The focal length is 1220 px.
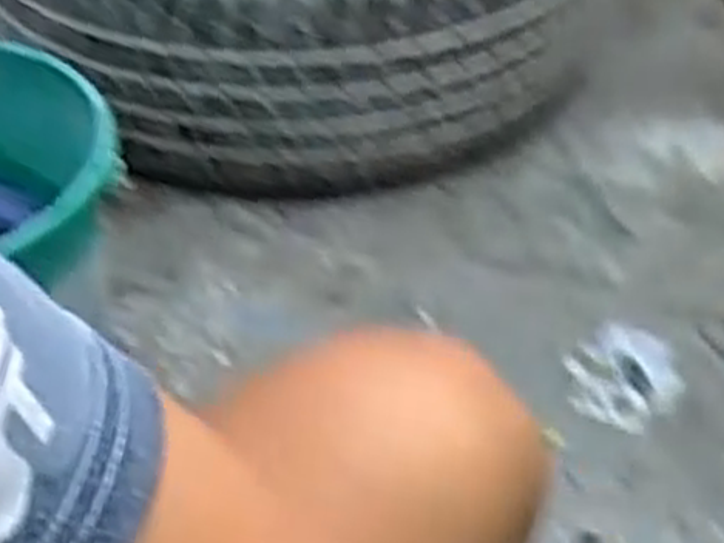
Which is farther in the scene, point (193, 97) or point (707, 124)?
point (707, 124)

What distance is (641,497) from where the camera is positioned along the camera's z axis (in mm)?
950

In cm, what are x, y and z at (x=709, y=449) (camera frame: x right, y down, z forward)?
(27.1, 13.9, 98.1)

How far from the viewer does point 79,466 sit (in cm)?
21.5

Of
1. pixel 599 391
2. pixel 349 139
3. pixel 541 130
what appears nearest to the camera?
pixel 599 391

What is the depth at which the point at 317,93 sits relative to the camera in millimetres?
1071

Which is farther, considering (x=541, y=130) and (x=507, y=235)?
(x=541, y=130)

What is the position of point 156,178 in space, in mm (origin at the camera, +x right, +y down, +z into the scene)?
(-198, -90, 1164)

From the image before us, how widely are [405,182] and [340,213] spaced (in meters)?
0.074

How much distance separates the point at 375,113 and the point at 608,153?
266 millimetres

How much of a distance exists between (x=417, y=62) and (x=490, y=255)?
18.8 centimetres

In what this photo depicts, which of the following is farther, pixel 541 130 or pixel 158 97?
pixel 541 130

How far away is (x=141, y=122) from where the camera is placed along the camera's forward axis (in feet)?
3.684

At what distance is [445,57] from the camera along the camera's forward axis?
108.6 cm

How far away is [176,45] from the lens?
104.4 centimetres

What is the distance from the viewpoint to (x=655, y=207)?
121.3cm

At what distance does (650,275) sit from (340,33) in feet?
1.106

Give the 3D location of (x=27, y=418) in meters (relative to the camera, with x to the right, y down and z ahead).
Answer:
(-0.059, 0.026, 0.212)

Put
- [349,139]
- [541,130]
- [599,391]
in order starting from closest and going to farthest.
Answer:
[599,391] < [349,139] < [541,130]

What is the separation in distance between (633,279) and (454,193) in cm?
19.0

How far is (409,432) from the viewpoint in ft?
1.229

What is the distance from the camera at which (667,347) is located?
1.053 meters

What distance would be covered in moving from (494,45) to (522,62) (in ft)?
0.222
